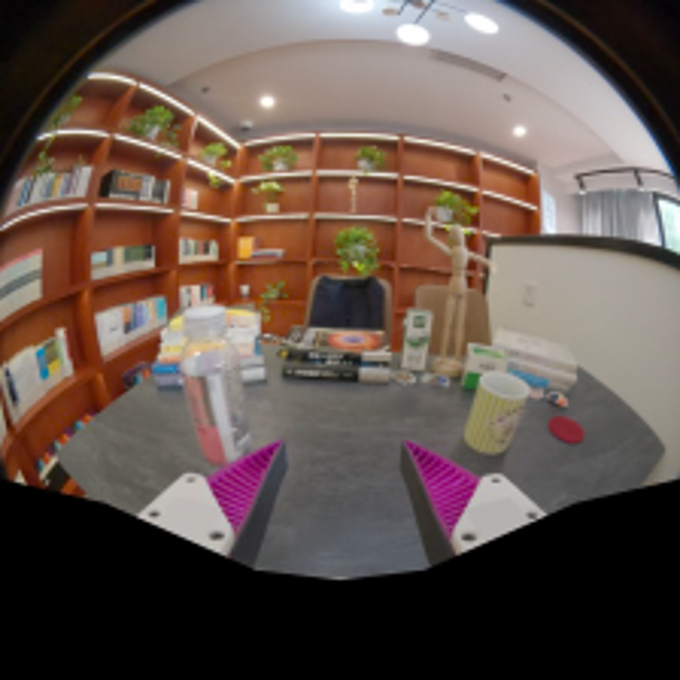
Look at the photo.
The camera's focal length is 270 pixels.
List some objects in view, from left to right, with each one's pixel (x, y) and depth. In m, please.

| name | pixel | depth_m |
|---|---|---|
| clear plastic bottle | [210, 365] | 0.226 |
| green potted plant | [210, 153] | 1.831 |
| green potted plant | [271, 192] | 2.382 |
| green potted plant | [271, 292] | 2.689 |
| green potted plant | [280, 156] | 2.158 |
| book | [289, 368] | 0.523 |
| black office chair | [335, 302] | 1.201 |
| green potted plant | [356, 247] | 2.357 |
| green potted plant | [368, 159] | 2.122 |
| green and white box | [417, 329] | 0.553 |
| wooden mannequin figure | [444, 365] | 0.565 |
| green potted plant | [450, 207] | 2.105 |
| green and white box | [478, 359] | 0.472 |
| yellow patterned cup | [499, 402] | 0.284 |

